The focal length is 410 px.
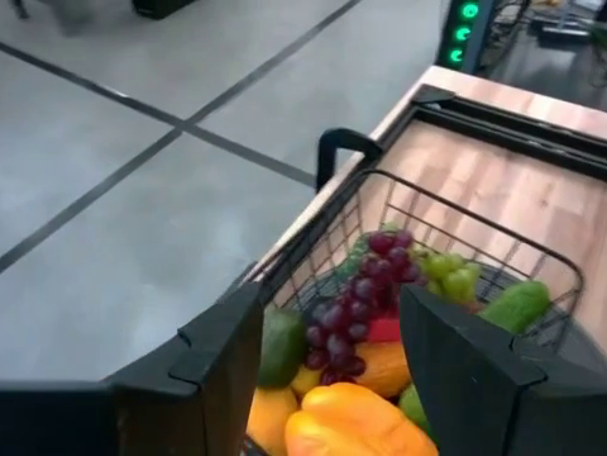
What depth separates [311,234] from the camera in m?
0.520

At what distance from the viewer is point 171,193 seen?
180.1 centimetres

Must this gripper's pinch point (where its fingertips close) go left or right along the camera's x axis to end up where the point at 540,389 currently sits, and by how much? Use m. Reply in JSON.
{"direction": "right", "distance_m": 0.024}

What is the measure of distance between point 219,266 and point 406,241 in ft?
4.140

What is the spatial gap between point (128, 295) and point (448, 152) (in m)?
1.243

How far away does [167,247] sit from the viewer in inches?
63.07

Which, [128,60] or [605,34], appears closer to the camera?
[605,34]

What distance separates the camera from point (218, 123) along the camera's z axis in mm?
2132

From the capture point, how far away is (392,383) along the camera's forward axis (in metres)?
0.350

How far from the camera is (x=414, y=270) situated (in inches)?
13.37

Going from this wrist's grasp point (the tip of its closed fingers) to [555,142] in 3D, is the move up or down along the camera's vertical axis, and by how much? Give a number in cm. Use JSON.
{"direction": "up", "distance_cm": 15.1}

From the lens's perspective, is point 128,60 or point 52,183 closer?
point 52,183

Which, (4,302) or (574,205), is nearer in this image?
(574,205)

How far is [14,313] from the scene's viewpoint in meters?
1.423

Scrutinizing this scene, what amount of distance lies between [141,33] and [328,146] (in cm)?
277.3

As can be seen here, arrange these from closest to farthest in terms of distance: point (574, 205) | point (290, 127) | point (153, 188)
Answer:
point (574, 205) → point (153, 188) → point (290, 127)

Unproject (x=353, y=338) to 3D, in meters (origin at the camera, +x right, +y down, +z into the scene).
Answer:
(0.042, 0.093, 0.342)

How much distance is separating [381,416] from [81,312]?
1.414 meters

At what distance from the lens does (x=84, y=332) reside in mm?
1373

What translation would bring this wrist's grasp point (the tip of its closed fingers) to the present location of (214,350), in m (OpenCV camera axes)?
(-0.024, 0.000, -0.042)

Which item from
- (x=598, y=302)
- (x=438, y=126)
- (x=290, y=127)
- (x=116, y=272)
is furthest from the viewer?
(x=290, y=127)

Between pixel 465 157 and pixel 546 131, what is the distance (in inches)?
5.44

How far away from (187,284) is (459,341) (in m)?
1.495

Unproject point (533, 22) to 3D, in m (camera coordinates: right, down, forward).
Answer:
(1.309, -1.172, 2.332)

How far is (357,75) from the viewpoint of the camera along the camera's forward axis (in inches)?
95.19

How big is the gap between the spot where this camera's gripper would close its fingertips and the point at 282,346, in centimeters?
25.0

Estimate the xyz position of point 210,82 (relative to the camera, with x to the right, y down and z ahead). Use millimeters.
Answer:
(-544, -848, 2399)
